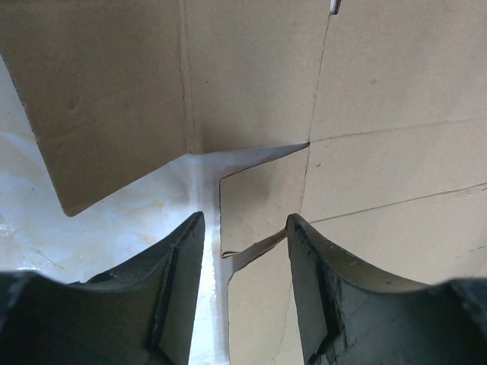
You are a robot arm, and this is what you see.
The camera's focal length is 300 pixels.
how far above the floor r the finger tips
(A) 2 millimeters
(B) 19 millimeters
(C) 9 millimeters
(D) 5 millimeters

(B) 19 millimeters

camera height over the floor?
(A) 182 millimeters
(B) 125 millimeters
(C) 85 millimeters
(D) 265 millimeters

(B) 125 millimeters

